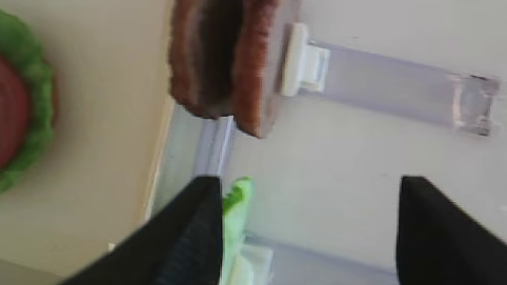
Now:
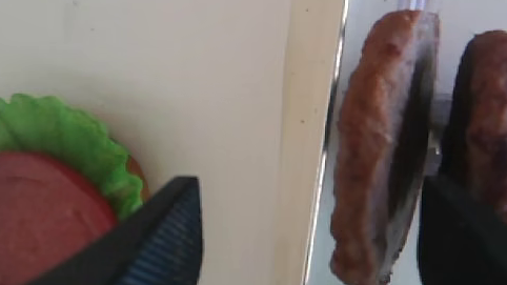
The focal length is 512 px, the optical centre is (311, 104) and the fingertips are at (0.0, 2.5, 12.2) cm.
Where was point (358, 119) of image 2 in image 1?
out of view
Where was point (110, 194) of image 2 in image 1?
[27, 77]
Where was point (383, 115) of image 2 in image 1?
out of view
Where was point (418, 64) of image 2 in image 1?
out of view
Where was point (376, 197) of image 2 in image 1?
[190, 28]
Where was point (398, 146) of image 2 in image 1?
[209, 6]
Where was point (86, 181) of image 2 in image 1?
[10, 65]
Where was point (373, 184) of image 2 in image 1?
[189, 19]
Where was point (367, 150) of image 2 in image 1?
[187, 0]
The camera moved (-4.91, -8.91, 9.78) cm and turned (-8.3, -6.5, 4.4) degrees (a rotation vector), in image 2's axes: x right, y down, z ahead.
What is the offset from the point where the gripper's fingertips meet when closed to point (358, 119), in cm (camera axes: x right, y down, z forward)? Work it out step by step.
Match in image 1: out of view, so can't triangulate
Depth ≈ 13.5 cm
Right of the camera = (x - centre x) * depth / focal length = (358 - 311) * 13.5 / 512 = 1.2 cm
Down from the camera = (y - centre y) * depth / focal length = (119 - 104) * 13.5 / 512 = 0.4 cm
From the fingertips = (right, down, depth) - fingertips = (1.2, 0.4, 13.5) - (0.0, 2.5, 12.2) = (1.2, -2.1, 1.3) cm
Between the fingers? no
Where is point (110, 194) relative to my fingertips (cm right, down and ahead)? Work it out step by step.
Match in image 1: (27, 77)
Lens distortion: small
With the camera's turn undone = (27, 77) rotated by (8.3, 6.5, -4.4) degrees = (91, 24)
Parallax in y = 24 - 194 = -170 px
Pixels from centre = 24 - 104 = -80 px
Depth = (focal length * move down - pixels from centre * move ahead) / parallax = (512 * (-8.91) - (-80) * 9.78) / (-170) = (-4561.92 - (-782.4)) / (-170) = -3779.52 / (-170) = 22.2 cm
Right of the camera ≈ -8.6 cm
Down from the camera ≈ 3.8 cm
From the fingertips = (right, down, depth) - fingertips = (-8.6, 3.8, 22.2) - (0.0, 2.5, 12.2) = (-8.6, 1.3, 10.0) cm
Between the fingers? no
